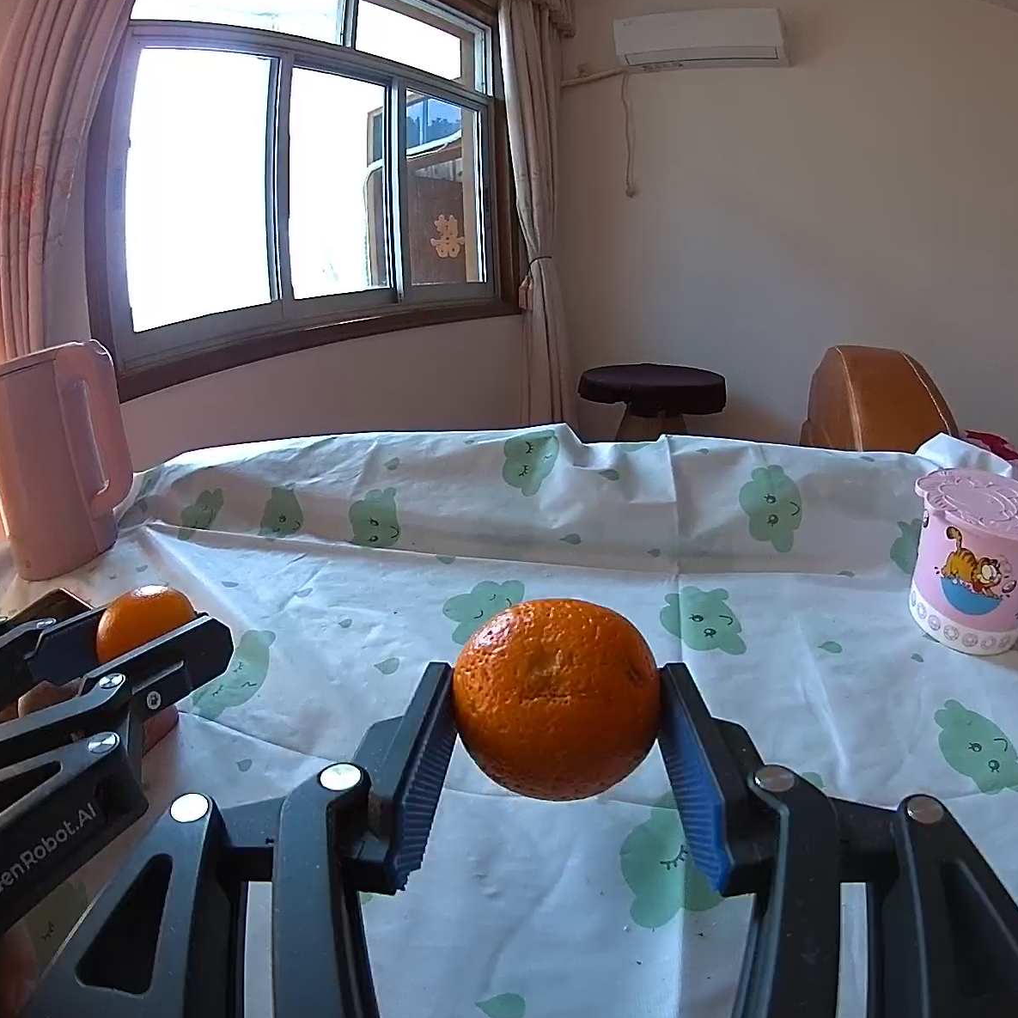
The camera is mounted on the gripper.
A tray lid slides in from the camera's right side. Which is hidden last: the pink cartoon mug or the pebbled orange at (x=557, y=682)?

the pebbled orange

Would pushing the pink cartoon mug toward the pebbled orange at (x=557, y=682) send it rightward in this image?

no

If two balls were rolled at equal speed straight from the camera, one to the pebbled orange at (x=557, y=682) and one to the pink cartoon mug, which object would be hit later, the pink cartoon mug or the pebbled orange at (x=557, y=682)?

the pink cartoon mug

